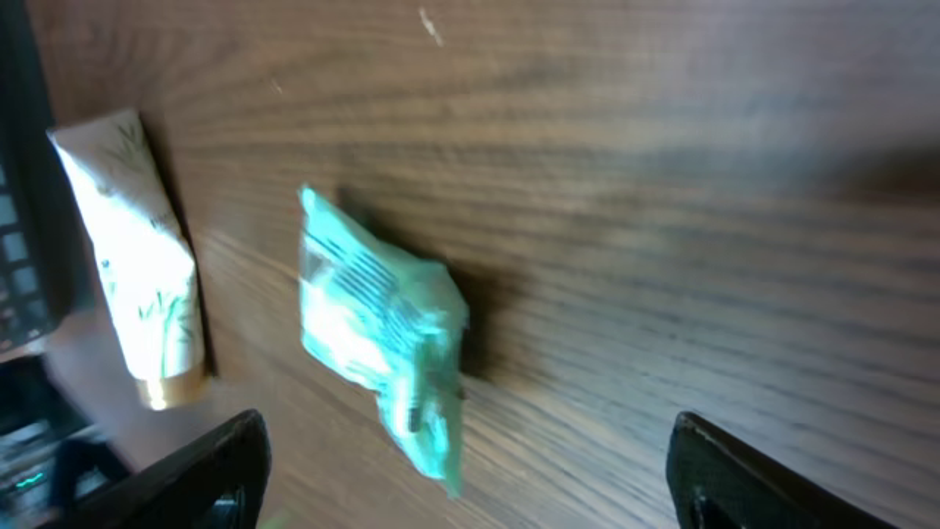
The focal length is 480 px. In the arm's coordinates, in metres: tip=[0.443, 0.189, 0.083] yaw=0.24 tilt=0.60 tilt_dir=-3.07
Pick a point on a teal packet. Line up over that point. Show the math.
Teal packet: at (384, 307)
Spot straight below the gripper: (609, 296)
Offset right in the picture ≈ -0.071 m
Offset up in the picture ≈ -0.009 m
Picture right, in the arm's axes = (cos(yaw), sin(yaw)) = (cos(0.24), sin(0.24)) = (0.971, 0.238)
Picture up, in the arm's axes = (-sin(yaw), cos(yaw)) = (-0.238, 0.971)
Move = offset right · picture right + offset up · picture up = -0.071 · (0.971, 0.238) + (-0.009) · (-0.238, 0.971) = (-0.067, -0.026) m
Goal = tip + move = (0.443, 0.189) + (-0.067, -0.026) = (0.376, 0.163) m
Length of the move = √((-0.067)² + (-0.026)²) = 0.072 m
Lined up to begin with (within 0.02 m)? 0.072 ≥ 0.02, so no
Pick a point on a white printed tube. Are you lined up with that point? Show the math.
White printed tube: at (144, 262)
Spot straight below the gripper: (609, 296)
Offset right in the picture ≈ -0.307 m
Offset up in the picture ≈ -0.041 m, after correcting for the viewing angle (in raw pixels, the point is above the landing spot)
Picture right, in the arm's axes = (cos(yaw), sin(yaw)) = (cos(0.24), sin(0.24)) = (0.971, 0.238)
Picture up, in the arm's axes = (-sin(yaw), cos(yaw)) = (-0.238, 0.971)
Move = offset right · picture right + offset up · picture up = -0.307 · (0.971, 0.238) + (-0.041) · (-0.238, 0.971) = (-0.288, -0.113) m
Goal = tip + move = (0.443, 0.189) + (-0.288, -0.113) = (0.155, 0.076) m
Length of the move = √((-0.288)² + (-0.113)²) = 0.309 m
Lined up (within 0.02 m)? 0.309 ≥ 0.02, so no
